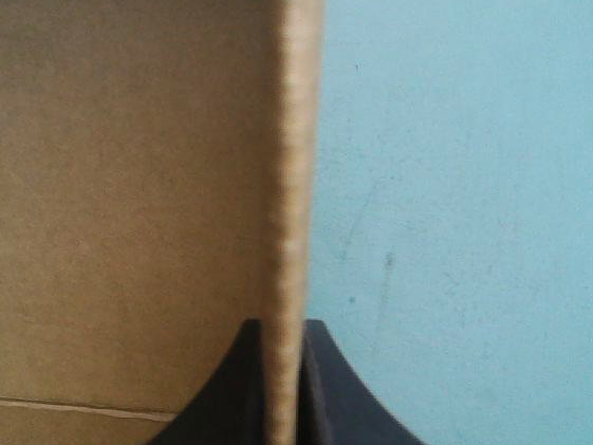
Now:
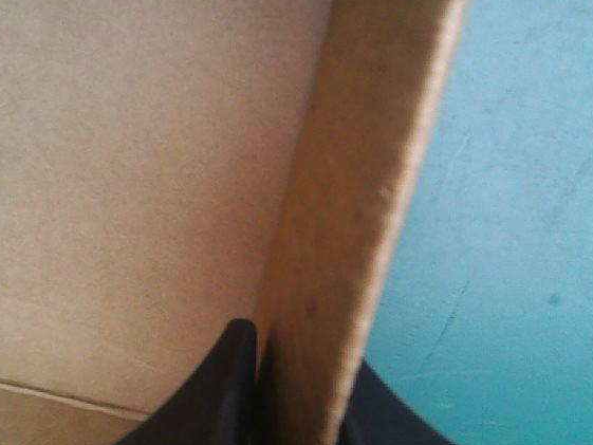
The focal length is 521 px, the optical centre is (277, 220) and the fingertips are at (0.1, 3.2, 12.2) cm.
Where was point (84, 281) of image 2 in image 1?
[96, 298]
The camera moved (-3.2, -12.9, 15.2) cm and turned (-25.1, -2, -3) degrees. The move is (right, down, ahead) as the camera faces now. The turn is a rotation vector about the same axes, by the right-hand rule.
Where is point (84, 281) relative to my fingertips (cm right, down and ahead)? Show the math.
Match in image 1: (96, 298)
Lens distortion: small
With the camera's turn undone = (96, 298) rotated by (25.1, 2, 3) degrees = (113, 56)
Disparity in y = 56 − 281 = -225 px
Pixels from centre = 56 − 220 = -164 px
Depth = (focal length × move down − pixels from centre × move ahead) ÷ disparity = (521 × (-12.9) − (-164) × 15.2) ÷ (-225) = (-6720.9 − (-2492.8)) ÷ (-225) = -4228.1 ÷ (-225) = 18.8 cm
Right of the camera = (x − centre x) × depth ÷ focal length = (84 − 277) × 18.8 ÷ 521 = -7.0 cm
Down from the camera = (y − centre y) × depth ÷ focal length = (281 − 220) × 18.8 ÷ 521 = 2.2 cm
Offset = (right, down, depth) − fingertips = (-7.0, 2.2, 18.8) − (0.1, 3.2, 12.2) = (-7.1, -1.0, 6.6) cm
If I closed now, would that point be between the fingertips? no
